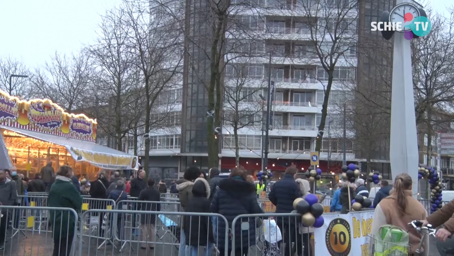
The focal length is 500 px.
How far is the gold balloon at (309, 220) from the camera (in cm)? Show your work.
Opposite edges: (308, 212), (308, 226)
Physical size ≈ 20.8 cm
Size in the image = 226 - 212 = 14 px
Distance = focal length · physical size / size in the image = 500 · 20.8 / 14 = 742.9 cm
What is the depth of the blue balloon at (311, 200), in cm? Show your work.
Opposite edges: (305, 200), (316, 195)
Physical size ≈ 17.5 cm
Size in the image = √((316 - 305)² + (200 - 195)²) = 12 px
Distance = focal length · physical size / size in the image = 500 · 17.5 / 12 = 729.2 cm
